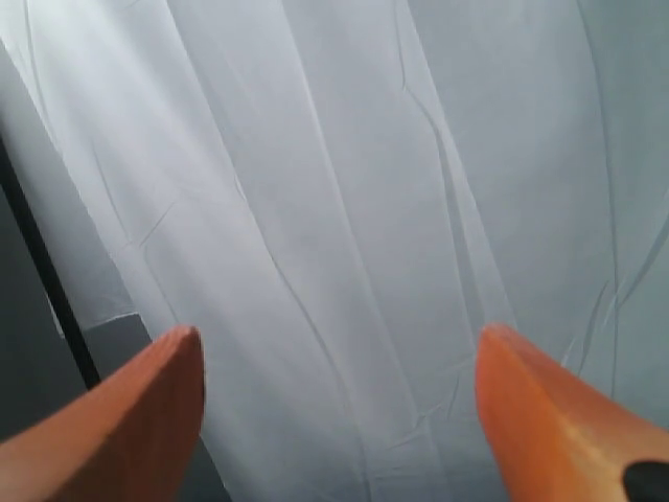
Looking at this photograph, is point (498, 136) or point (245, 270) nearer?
point (498, 136)

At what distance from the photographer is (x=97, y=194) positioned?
0.659 meters

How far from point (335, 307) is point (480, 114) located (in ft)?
0.976

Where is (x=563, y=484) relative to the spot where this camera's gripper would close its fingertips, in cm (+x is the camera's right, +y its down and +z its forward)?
(3.4, 0.8, -4.0)

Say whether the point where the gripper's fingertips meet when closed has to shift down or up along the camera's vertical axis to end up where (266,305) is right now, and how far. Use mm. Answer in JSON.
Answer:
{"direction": "down", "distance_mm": 70}

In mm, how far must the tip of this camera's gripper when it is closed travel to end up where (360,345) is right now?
576

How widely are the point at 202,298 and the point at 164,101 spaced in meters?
0.253

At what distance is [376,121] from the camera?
0.609 m

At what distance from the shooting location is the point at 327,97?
0.606 meters

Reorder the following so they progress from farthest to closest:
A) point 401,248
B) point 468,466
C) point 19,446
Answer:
point 468,466
point 401,248
point 19,446

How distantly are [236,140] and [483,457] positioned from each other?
0.538 m

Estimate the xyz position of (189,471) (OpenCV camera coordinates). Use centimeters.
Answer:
(-20.8, 35.3, 75.5)

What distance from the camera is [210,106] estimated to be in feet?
2.023

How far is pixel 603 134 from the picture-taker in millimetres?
594

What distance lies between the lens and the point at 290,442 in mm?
734

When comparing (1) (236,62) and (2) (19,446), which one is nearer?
(2) (19,446)

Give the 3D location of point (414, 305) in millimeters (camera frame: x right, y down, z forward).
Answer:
(106, 100, 664)

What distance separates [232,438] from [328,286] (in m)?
0.275

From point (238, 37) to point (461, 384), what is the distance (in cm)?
52.1

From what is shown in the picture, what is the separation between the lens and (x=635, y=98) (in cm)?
58.1

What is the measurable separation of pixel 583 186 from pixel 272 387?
47.4 cm

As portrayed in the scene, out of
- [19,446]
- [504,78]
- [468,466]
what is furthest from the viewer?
[468,466]

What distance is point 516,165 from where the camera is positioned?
60.8cm

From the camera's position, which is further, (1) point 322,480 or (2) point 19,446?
(1) point 322,480

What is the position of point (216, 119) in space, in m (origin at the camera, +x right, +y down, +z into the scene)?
(-0.139, -0.130, 0.620)

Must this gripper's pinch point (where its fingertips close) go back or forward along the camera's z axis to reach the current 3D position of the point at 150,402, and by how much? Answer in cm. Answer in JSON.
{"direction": "back", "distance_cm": 3.0}

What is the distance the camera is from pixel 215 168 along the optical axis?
63.4 centimetres
